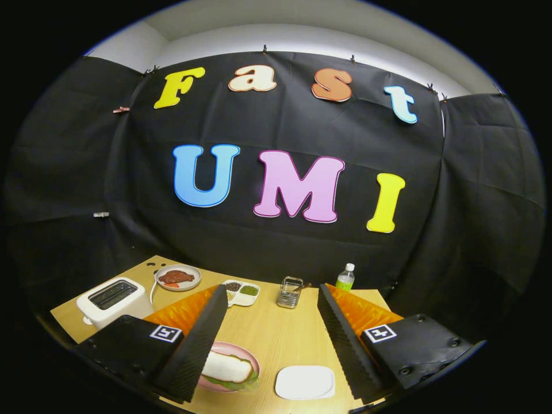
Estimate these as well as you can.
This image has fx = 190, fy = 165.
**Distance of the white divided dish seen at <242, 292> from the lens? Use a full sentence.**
The image puts the white divided dish seen at <242, 292> at a depth of 25.5 inches.

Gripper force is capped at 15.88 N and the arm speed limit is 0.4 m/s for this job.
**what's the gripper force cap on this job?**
The gripper force is capped at 15.88 N.

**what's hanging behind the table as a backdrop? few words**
Black cloth with colourful letters

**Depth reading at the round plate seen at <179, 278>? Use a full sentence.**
The z-distance from the camera to the round plate seen at <179, 278> is 26.1 inches.

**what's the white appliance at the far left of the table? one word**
Toaster

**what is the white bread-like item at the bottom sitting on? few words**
A pink plate

